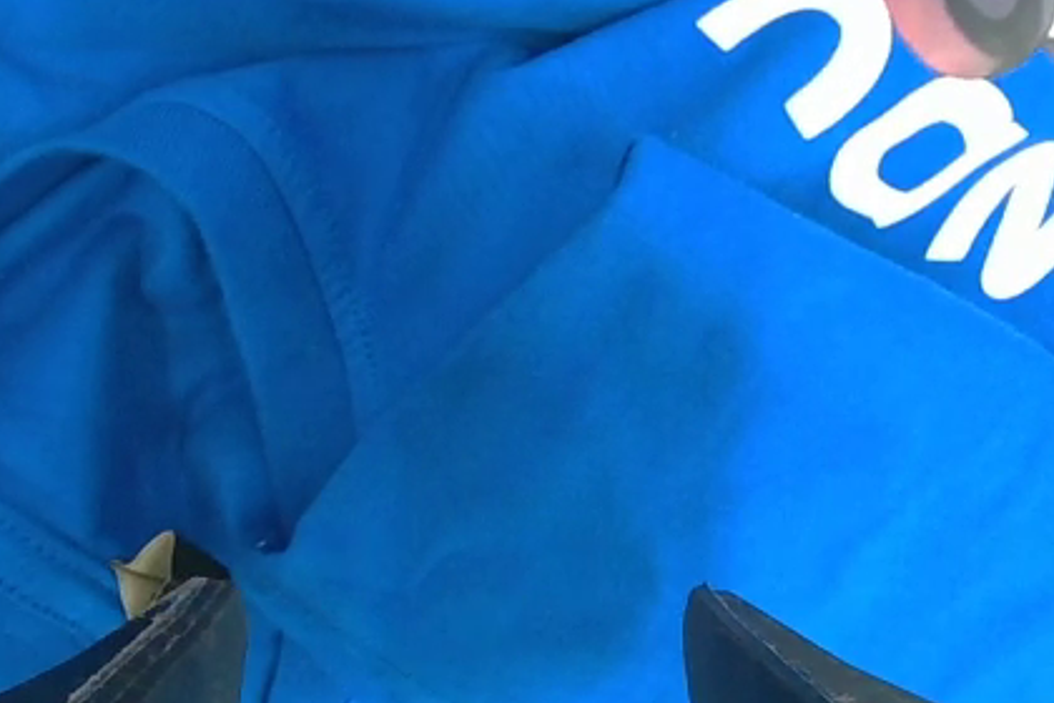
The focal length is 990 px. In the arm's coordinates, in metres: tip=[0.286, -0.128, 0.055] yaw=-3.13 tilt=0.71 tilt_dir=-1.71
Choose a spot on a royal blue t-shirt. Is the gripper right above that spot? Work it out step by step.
Royal blue t-shirt: at (513, 264)
Where the gripper would land: (448, 581)
Error right in the picture ≈ 0.010 m
Error up in the picture ≈ 0.053 m
Picture right, in the arm's axes = (cos(yaw), sin(yaw)) = (cos(-3.13), sin(-3.13)) = (-1.000, -0.012)
Picture up, in the arm's axes = (-sin(yaw), cos(yaw)) = (0.012, -1.000)
Move = error right × picture right + error up × picture up = 0.010 × (-1.000, -0.012) + 0.053 × (0.012, -1.000) = (-0.009, -0.053) m
New position = tip + move = (0.286, -0.128) + (-0.009, -0.053) = (0.277, -0.181) m
Distance to move = √((-0.009)² + (-0.053)²) = 0.054 m
Lined up (within 0.02 m)? 0.054 ≥ 0.02, so no
